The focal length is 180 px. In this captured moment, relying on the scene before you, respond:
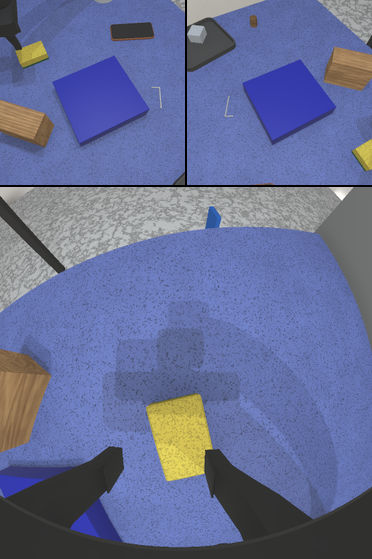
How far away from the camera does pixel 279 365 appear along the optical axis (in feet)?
0.70

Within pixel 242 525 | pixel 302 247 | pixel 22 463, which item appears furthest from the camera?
pixel 302 247

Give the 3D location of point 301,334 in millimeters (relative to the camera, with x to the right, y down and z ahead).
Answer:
(162, -54, 217)

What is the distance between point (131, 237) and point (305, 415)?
1653 millimetres

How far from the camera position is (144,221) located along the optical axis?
3.913 ft

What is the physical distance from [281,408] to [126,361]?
200mm

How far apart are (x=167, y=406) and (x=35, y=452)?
0.751ft

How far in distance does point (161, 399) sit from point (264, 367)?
0.13 m

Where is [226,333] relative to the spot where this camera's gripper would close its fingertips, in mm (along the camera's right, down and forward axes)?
(63, -100, 110)

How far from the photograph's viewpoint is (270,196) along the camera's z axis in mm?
1301

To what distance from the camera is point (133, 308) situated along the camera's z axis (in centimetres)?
20.9

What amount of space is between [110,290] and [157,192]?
2.07m

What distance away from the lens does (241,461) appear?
8.00 inches

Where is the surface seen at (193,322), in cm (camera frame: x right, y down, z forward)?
(0.9, -6.0, 21.1)

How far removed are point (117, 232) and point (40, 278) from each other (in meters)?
0.81

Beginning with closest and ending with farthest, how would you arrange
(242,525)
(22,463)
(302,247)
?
(242,525) → (22,463) → (302,247)

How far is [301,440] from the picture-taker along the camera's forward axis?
20.8 cm

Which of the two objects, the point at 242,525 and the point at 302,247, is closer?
the point at 242,525

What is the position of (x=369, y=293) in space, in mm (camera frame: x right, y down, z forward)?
(340, -147, 187)

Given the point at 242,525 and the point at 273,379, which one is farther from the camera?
the point at 273,379

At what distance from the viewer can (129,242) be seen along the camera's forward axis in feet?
3.85

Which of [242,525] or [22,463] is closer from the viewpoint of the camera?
[242,525]

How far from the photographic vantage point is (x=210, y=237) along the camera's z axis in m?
0.22

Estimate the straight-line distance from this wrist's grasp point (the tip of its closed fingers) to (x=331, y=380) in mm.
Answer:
264

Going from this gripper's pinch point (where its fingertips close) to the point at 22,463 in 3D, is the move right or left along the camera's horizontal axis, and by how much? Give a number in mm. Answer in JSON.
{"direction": "left", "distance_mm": 253}

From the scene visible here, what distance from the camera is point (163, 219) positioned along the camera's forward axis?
1.20 m

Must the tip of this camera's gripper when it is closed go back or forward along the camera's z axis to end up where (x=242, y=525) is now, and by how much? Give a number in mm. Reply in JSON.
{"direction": "back", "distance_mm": 53}
